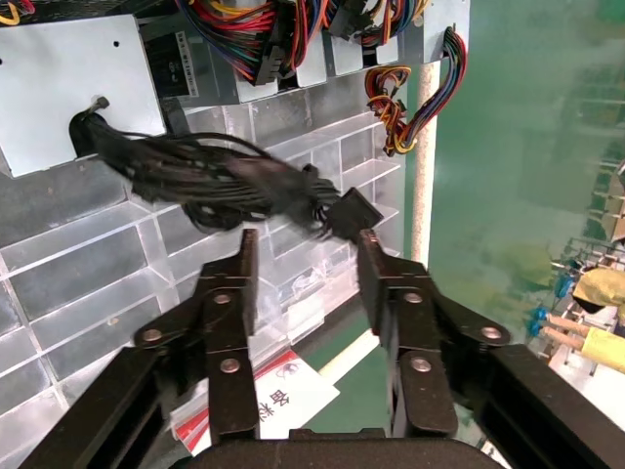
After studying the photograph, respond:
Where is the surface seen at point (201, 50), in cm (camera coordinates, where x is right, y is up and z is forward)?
(-7.6, 12.6, 28.7)

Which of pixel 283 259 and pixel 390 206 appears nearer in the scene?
pixel 283 259

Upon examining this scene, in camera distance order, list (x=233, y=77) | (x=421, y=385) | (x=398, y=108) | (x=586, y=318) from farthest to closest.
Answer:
(x=586, y=318)
(x=398, y=108)
(x=233, y=77)
(x=421, y=385)

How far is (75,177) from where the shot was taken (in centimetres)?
34.1

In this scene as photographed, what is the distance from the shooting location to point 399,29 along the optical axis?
30.8 centimetres

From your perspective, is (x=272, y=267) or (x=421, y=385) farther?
(x=272, y=267)

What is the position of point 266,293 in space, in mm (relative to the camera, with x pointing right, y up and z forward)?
(-59, -74, 532)

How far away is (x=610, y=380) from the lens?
5090 millimetres

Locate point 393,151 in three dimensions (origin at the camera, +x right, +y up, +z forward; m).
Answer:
(0.098, 0.101, 0.532)

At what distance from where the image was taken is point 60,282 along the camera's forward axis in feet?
1.16

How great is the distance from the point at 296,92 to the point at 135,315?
300 mm

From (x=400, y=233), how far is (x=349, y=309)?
15.7 cm

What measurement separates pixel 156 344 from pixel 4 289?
30.8 centimetres

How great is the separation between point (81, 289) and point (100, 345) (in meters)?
0.07

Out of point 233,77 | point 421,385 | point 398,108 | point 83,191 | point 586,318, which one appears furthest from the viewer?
point 586,318

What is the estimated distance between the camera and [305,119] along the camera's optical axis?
1.674ft

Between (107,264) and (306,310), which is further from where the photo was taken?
(306,310)

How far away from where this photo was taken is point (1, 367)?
13.11 inches

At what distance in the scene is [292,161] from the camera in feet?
1.66

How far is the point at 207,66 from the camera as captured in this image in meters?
0.29

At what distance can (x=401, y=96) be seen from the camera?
1.840ft

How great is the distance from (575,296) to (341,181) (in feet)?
19.99

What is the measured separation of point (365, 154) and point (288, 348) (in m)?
0.30
